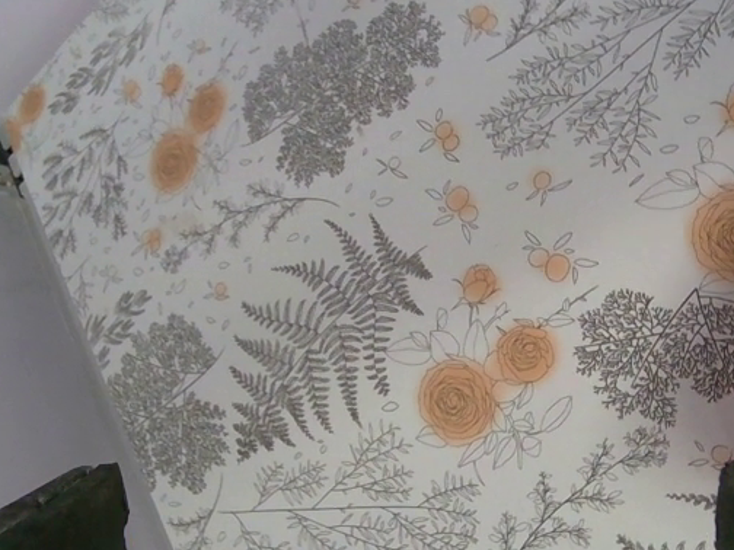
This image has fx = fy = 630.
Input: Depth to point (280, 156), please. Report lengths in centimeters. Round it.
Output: about 37 centimeters
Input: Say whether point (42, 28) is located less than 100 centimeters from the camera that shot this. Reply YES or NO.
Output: YES
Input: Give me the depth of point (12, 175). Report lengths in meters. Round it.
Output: about 0.52 meters
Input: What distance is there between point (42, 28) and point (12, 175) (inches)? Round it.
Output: about 5 inches
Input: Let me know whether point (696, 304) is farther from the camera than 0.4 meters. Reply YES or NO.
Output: NO
